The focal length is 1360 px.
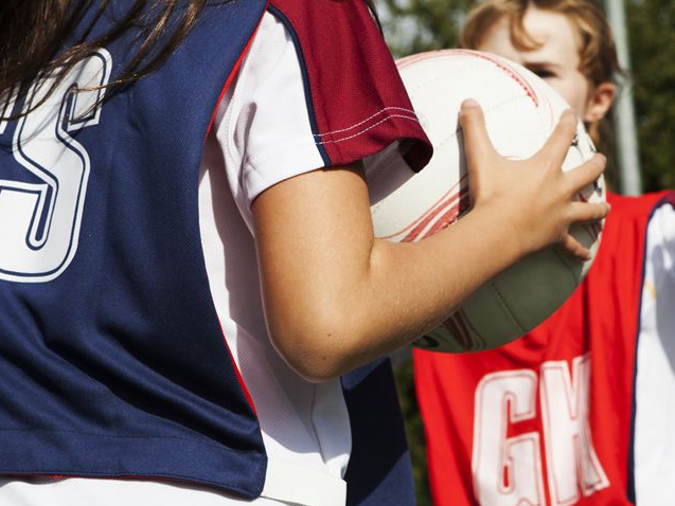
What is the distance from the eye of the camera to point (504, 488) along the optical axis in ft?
10.5

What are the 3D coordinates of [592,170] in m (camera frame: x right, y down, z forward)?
(0.40, -0.13, 2.11)

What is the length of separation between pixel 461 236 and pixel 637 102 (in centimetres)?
1321

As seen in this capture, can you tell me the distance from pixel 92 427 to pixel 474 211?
616 millimetres

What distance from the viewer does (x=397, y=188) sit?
6.92 feet

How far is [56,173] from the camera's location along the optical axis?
1772mm

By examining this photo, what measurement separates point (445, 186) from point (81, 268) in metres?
0.70

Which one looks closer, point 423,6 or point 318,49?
point 318,49

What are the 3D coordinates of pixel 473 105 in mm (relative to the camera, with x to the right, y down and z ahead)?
(221, -241, 2215)

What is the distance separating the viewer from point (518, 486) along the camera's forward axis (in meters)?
3.20

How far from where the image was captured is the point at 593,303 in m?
3.30

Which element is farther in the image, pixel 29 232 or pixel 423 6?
pixel 423 6

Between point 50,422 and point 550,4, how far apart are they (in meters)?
2.44

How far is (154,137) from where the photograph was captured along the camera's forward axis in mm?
1697

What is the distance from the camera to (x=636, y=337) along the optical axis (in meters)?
3.24

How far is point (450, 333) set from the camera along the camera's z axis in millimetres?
2338

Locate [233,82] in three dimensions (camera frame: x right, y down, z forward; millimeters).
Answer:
(-132, -217, 1732)

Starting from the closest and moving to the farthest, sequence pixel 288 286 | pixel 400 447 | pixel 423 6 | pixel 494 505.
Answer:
pixel 288 286 → pixel 400 447 → pixel 494 505 → pixel 423 6

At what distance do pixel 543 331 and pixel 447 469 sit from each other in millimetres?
410

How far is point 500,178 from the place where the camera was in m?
1.98

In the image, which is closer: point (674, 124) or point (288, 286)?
point (288, 286)

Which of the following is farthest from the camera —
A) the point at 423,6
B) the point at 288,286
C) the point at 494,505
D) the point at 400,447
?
the point at 423,6

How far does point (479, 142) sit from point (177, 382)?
67cm
